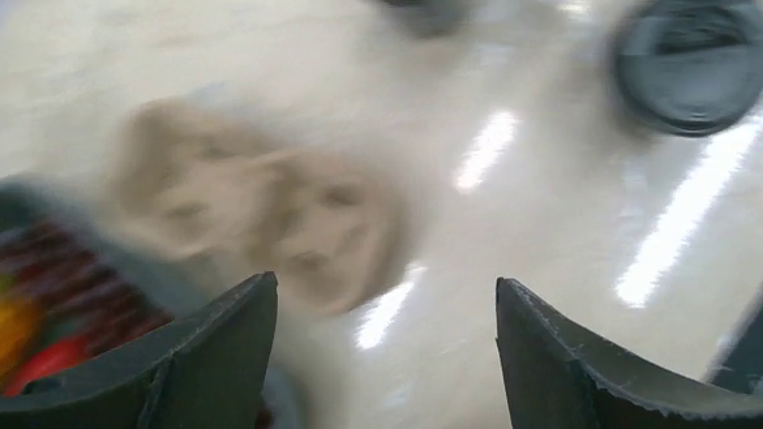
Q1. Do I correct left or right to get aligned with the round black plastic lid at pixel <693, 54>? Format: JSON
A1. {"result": "right"}

